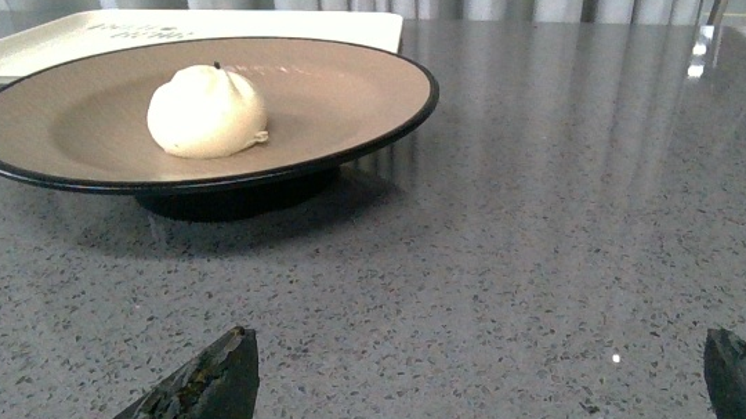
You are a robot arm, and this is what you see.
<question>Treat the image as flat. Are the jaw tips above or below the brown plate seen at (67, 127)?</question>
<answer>Below.</answer>
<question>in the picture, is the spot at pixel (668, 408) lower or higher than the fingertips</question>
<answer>Lower.</answer>
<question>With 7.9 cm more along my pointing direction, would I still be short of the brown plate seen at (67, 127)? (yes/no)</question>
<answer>Yes.</answer>
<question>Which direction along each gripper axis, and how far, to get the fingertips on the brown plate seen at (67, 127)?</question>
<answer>19.2 cm left, then 2.9 cm down, then 19.0 cm forward.</answer>
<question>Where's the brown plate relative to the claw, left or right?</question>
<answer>Left.</answer>
